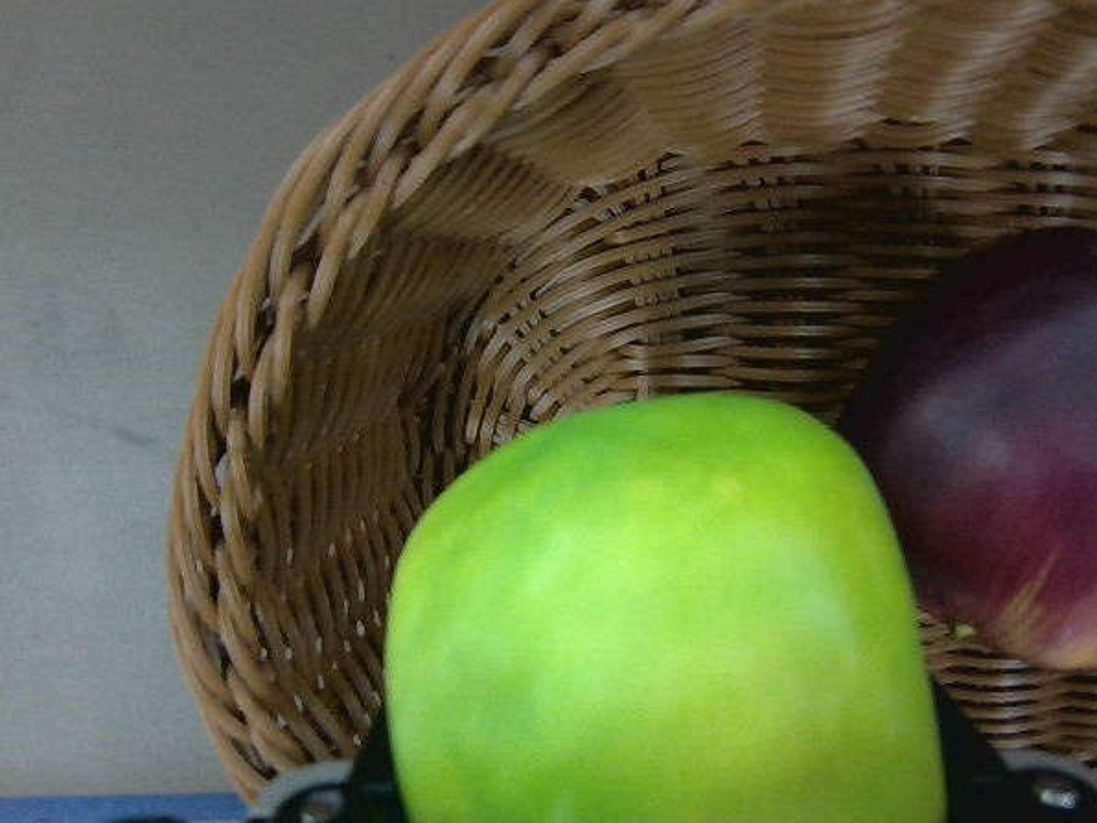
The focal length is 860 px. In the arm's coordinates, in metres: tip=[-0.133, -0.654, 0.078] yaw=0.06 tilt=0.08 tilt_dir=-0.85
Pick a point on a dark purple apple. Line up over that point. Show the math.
Dark purple apple: pixel (1013, 413)
Going straight down, the gripper lands at: (624, 552)
Offset right in the image ≈ 0.067 m
Offset up in the image ≈ 0.050 m
Image right, in the arm's axes = (cos(yaw), sin(yaw)) = (cos(0.06), sin(0.06)) = (0.998, 0.060)
Image up, in the arm's axes = (-sin(yaw), cos(yaw)) = (-0.060, 0.998)
Move = offset right × image right + offset up × image up = 0.067 × (0.998, 0.060) + 0.050 × (-0.060, 0.998) = (0.064, 0.054) m
Target = tip + move = (-0.133, -0.654) + (0.064, 0.054) = (-0.069, -0.600) m
Length of the move = √(0.064² + 0.054²) = 0.084 m
Lined up already (within 0.02 m)? 0.084 ≥ 0.02, so no
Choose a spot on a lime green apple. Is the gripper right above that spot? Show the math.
Lime green apple: pixel (652, 612)
Going straight down, the gripper lands at: (624, 552)
Offset right in the image ≈ -0.005 m (measured parallel to the ground, though from here the point appears right of the landing spot)
Offset up in the image ≈ 0.033 m (measured parallel to the ground, though from here the point appears below the landing spot)
Image right, in the arm's axes = (cos(yaw), sin(yaw)) = (cos(0.06), sin(0.06)) = (0.998, 0.060)
Image up, in the arm's axes = (-sin(yaw), cos(yaw)) = (-0.060, 0.998)
Move = offset right × image right + offset up × image up = -0.005 × (0.998, 0.060) + 0.033 × (-0.060, 0.998) = (-0.007, 0.033) m
Target = tip + move = (-0.133, -0.654) + (-0.007, 0.033) = (-0.140, -0.621) m
Length of the move = √((-0.007)² + 0.033²) = 0.034 m
Lined up (within 0.02 m)? 0.034 ≥ 0.02, so no
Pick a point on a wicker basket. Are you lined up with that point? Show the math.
Wicker basket: pixel (681, 170)
Going straight down, the gripper lands at: (624, 552)
Offset right in the image ≈ 0.014 m
Offset up in the image ≈ 0.097 m
Image right, in the arm's axes = (cos(yaw), sin(yaw)) = (cos(0.06), sin(0.06)) = (0.998, 0.060)
Image up, in the arm's axes = (-sin(yaw), cos(yaw)) = (-0.060, 0.998)
Move = offset right × image right + offset up × image up = 0.014 × (0.998, 0.060) + 0.097 × (-0.060, 0.998) = (0.008, 0.098) m
Target = tip + move = (-0.133, -0.654) + (0.008, 0.098) = (-0.125, -0.556) m
Length of the move = √(0.008² + 0.098²) = 0.098 m
Lined up (within 0.02 m)? 0.098 ≥ 0.02, so no
